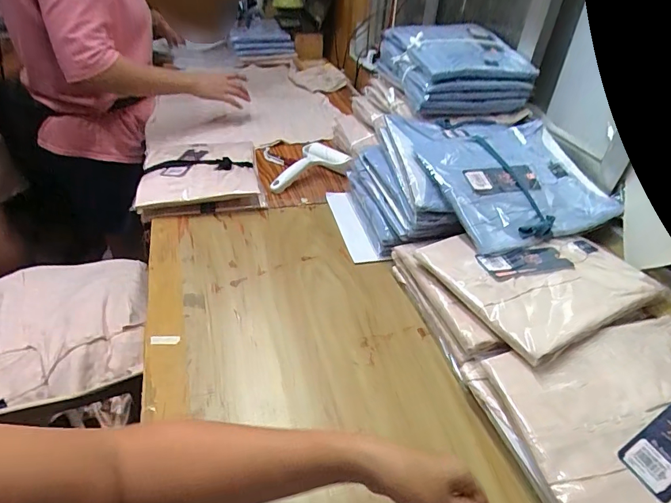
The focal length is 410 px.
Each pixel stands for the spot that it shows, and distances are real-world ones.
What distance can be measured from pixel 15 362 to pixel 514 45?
3.627ft

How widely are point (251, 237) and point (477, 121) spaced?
459mm

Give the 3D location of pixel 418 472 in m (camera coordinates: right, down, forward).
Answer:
(0.063, 0.166, 0.310)

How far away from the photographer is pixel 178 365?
0.482m

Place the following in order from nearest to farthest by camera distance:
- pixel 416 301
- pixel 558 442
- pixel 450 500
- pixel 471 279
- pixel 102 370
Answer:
pixel 450 500 → pixel 558 442 → pixel 471 279 → pixel 416 301 → pixel 102 370

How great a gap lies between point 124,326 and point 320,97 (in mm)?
858

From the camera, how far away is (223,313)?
556 millimetres

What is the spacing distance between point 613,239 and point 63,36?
1.002m

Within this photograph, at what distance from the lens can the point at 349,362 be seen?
49.8cm

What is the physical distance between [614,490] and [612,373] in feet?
0.383

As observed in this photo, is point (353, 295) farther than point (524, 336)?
Yes

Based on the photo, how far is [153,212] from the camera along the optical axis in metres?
0.701

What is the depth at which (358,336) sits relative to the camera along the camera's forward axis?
0.537m

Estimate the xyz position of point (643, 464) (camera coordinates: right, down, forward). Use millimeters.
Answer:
(275, 190, 367)

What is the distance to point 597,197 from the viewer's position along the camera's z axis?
62.8 centimetres

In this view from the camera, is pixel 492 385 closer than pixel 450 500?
No

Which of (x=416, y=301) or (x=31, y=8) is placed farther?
(x=31, y=8)

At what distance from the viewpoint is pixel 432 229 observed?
61.2 cm

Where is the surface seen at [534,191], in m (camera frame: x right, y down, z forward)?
(0.297, -0.089, 0.614)

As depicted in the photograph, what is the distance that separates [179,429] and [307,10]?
1772 millimetres

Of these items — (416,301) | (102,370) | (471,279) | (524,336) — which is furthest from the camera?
(102,370)

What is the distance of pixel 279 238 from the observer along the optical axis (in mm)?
695

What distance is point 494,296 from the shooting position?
48.8 cm
